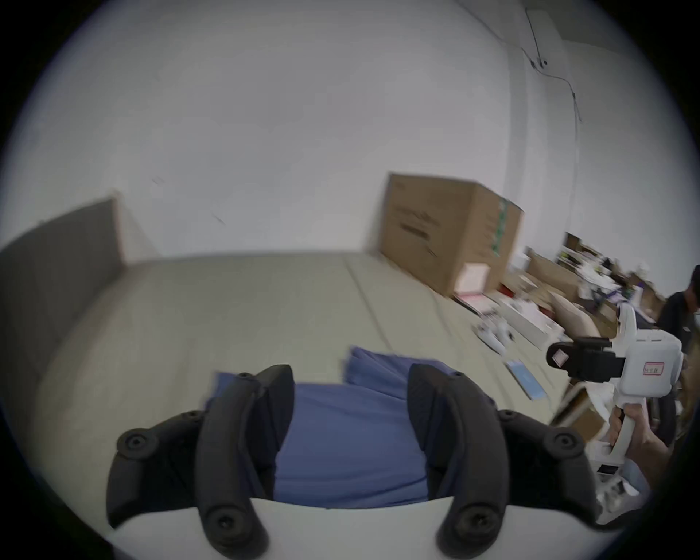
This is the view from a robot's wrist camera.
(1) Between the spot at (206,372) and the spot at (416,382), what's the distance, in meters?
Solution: About 0.432 meters.
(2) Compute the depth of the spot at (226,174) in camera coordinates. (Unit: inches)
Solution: About 30.7 inches.
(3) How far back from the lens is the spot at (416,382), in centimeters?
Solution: About 9.7 centimeters.
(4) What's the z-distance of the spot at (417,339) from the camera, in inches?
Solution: About 21.7 inches.
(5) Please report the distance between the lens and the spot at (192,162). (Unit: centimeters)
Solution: About 67.1 centimeters.
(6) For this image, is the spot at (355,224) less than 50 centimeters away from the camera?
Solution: No.
